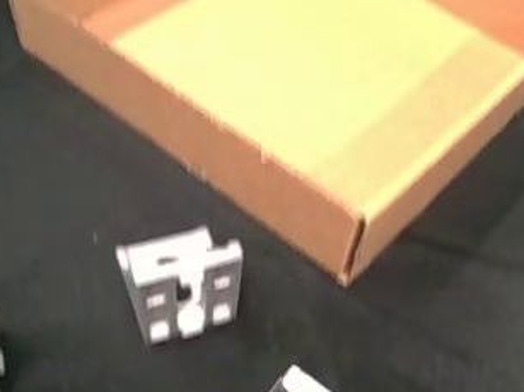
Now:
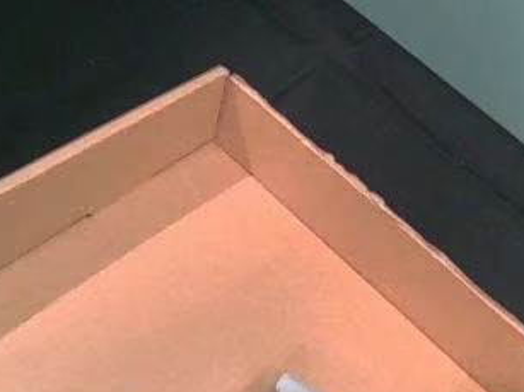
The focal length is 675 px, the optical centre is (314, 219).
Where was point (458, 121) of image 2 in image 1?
out of view
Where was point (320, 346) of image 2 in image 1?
[377, 14]
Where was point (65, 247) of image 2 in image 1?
out of view
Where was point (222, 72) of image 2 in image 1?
out of view
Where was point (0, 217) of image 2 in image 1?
out of view
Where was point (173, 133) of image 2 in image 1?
out of view
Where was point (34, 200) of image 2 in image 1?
out of view
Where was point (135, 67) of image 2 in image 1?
out of view
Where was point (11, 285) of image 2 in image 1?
out of view
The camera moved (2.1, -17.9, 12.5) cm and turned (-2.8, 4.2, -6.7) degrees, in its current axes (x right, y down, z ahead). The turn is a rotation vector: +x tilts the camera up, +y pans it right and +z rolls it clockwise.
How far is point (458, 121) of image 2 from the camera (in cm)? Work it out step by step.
In image 1: out of view, so can't triangulate
Depth by eye: about 34.7 cm
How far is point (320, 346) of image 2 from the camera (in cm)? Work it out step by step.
In image 1: (377, 14)
Lens distortion: small
Without the rotation = (377, 14) rotated by (2.8, -4.2, 6.7) degrees = (354, -15)
Parallax in y = -15 - 346 = -361 px
Pixels from centre = -15 - 219 = -234 px
Depth = (focal length * move down - pixels from centre * move ahead) / parallax = (675 * (-17.9) - (-234) * 12.5) / (-361) = (-12082.5 - (-2925)) / (-361) = -9157.5 / (-361) = 25.4 cm
